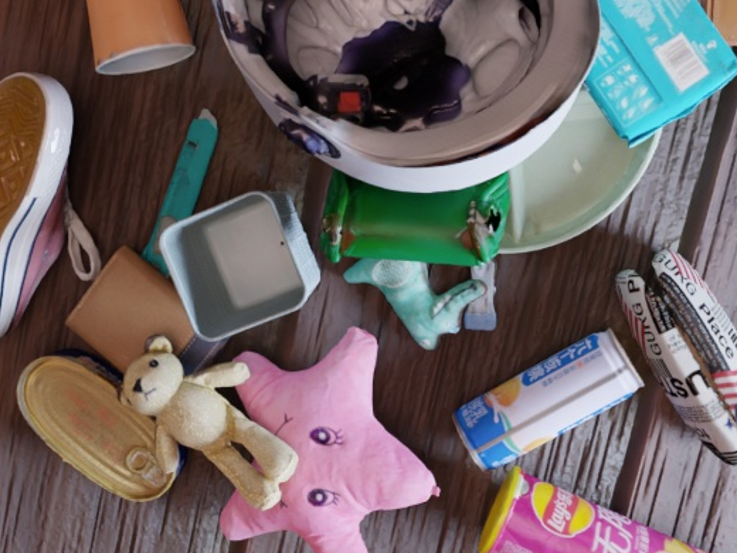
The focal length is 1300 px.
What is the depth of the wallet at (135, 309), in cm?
103.4
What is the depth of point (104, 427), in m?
1.022
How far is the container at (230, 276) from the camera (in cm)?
97.6
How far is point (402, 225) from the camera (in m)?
0.883
